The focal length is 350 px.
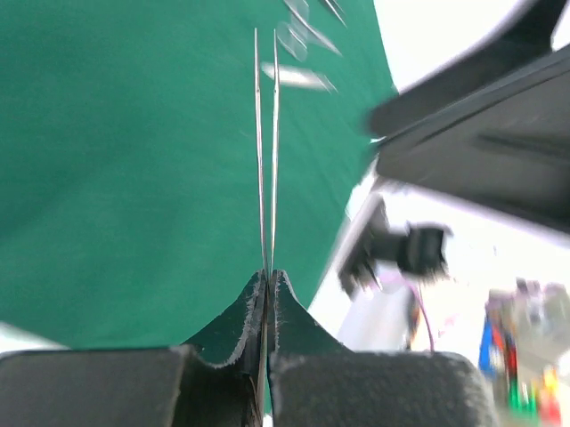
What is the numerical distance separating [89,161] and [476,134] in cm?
20.0

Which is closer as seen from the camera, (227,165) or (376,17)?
(227,165)

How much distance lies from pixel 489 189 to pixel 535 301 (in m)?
0.962

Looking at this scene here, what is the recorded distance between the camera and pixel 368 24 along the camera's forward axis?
1.700ft

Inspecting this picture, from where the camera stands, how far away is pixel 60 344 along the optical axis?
7.79 inches

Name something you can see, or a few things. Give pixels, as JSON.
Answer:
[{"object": "tweezers", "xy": [275, 133]}]

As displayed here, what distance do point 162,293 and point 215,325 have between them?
0.609ft

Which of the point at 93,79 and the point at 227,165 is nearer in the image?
the point at 93,79

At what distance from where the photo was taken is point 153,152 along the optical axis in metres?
0.237

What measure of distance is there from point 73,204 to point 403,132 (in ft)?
0.598

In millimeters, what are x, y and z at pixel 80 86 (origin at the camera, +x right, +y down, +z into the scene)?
(-118, -73, 193)

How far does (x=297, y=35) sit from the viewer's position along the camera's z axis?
36.6 cm

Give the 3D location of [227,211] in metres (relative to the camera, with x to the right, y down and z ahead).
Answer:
(-0.056, -0.005, 0.307)

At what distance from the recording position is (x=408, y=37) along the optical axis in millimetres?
629

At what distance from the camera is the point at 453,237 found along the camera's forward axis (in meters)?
0.504

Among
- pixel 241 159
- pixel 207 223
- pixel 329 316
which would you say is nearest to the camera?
pixel 207 223

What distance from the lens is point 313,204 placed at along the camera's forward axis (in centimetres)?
43.7

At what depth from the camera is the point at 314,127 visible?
0.419 metres
